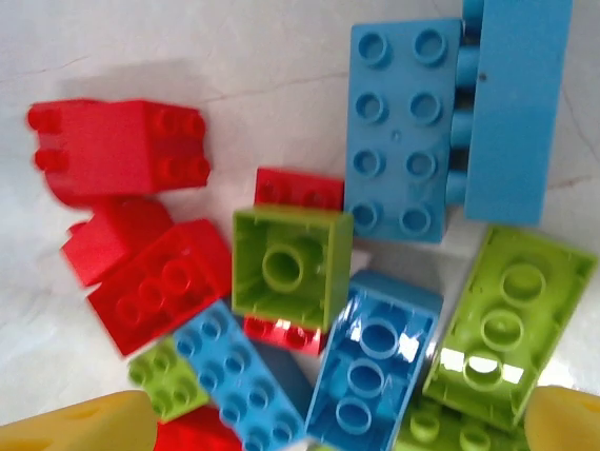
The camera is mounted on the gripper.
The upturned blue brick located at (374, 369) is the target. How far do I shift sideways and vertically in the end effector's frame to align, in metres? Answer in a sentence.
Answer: In the end effector's frame, pointing the fingers straight at the upturned blue brick located at (374, 369) calls for a shift of 0.013 metres to the right and 0.026 metres down.
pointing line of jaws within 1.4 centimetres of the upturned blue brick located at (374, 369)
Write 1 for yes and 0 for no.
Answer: 0
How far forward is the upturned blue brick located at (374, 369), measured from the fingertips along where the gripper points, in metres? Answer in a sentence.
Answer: The axial distance from the jaws to the upturned blue brick located at (374, 369) is 0.043 metres.
